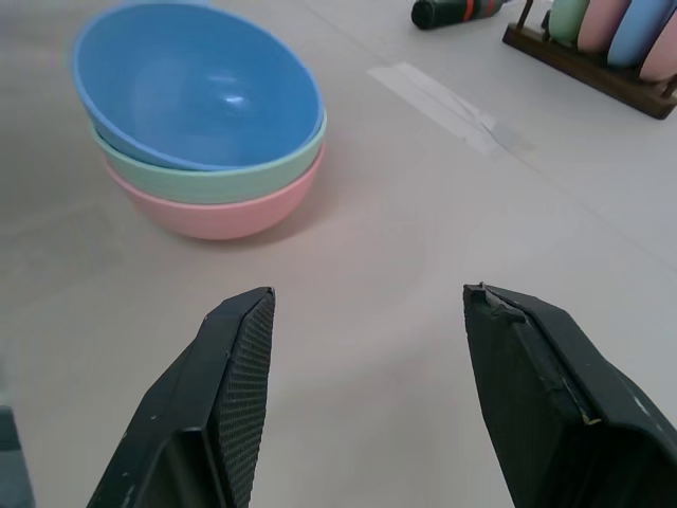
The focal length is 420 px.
**Question:** What is the distance between the camera and the spot at pixel x=197, y=217? Answer in m. Round it. Use a full sentence.
**Answer:** The spot at pixel x=197, y=217 has a depth from the camera of 0.23 m.

**Question:** When you look at this photo, can you tell me which of the two, the spot at pixel x=105, y=40 or the spot at pixel x=591, y=234, is positioned farther away from the camera that took it? Use a full sentence.
**Answer:** Given the spot at pixel x=105, y=40 and the spot at pixel x=591, y=234, the farther one from the lens is the spot at pixel x=591, y=234.

**Question:** How much is the distance from the spot at pixel x=65, y=266 to the spot at pixel x=105, y=40? Answer in m. Round it. Use a full sentence.
**Answer:** distance from the spot at pixel x=65, y=266 to the spot at pixel x=105, y=40 is roughly 0.13 m

**Question:** Compute the norm of the vector from the spot at pixel x=85, y=247 to the spot at pixel x=419, y=20. Answer in m. Round it. Use a full sentence.
**Answer:** A straight line from the spot at pixel x=85, y=247 to the spot at pixel x=419, y=20 would be 0.47 m long.

**Question:** So how far is the spot at pixel x=197, y=217 from the spot at pixel x=170, y=382? Answer in m. Round it. Use a full sentence.
**Answer:** The direct distance between the spot at pixel x=197, y=217 and the spot at pixel x=170, y=382 works out to 0.17 m.

**Question:** Which has the larger depth value, the spot at pixel x=419, y=20 or the spot at pixel x=85, y=247? Use a full sentence.
**Answer:** Between the spot at pixel x=419, y=20 and the spot at pixel x=85, y=247, the one lying at greater depth is the spot at pixel x=419, y=20.

**Question:** Report the depth value at the spot at pixel x=170, y=382. Answer in m. Round it. Use a full sentence.
**Answer:** From where the picture was taken, the spot at pixel x=170, y=382 is about 0.06 m away.

**Question:** camera to the spot at pixel x=65, y=266 distance pls
Answer in m. Round it. Use a full sentence.
**Answer:** The depth of the spot at pixel x=65, y=266 is 0.25 m.

